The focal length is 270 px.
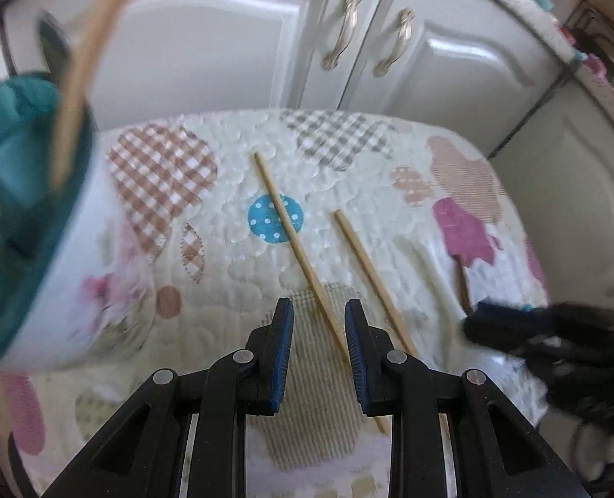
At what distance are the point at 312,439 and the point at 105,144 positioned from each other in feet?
0.985

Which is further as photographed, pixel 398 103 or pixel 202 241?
pixel 398 103

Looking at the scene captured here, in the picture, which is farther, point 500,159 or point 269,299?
point 500,159

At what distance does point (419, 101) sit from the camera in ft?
1.121

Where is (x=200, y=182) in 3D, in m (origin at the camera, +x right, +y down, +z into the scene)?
(-0.084, -0.052, 0.193)

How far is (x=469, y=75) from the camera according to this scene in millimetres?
289

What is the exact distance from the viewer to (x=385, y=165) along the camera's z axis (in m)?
0.242

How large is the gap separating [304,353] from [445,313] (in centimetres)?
11.7

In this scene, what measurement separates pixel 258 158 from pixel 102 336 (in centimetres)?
17.7

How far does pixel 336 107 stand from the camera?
0.336 metres

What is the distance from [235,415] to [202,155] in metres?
0.203

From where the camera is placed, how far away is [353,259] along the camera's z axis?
192 millimetres

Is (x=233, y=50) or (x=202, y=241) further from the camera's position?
(x=233, y=50)

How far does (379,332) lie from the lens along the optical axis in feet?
0.308

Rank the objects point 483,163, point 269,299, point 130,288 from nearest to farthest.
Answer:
point 130,288 < point 269,299 < point 483,163

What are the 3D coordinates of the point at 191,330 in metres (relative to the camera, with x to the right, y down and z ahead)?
(-0.072, 0.050, 0.149)

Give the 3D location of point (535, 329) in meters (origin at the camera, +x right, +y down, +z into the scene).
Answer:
(0.131, 0.048, 0.105)

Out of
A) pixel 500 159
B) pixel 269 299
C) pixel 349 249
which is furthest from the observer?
pixel 500 159

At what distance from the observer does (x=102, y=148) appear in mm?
186

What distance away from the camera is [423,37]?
233 mm

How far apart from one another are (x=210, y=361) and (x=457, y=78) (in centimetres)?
46.6

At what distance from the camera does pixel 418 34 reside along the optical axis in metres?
0.229

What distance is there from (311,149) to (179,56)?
0.186m
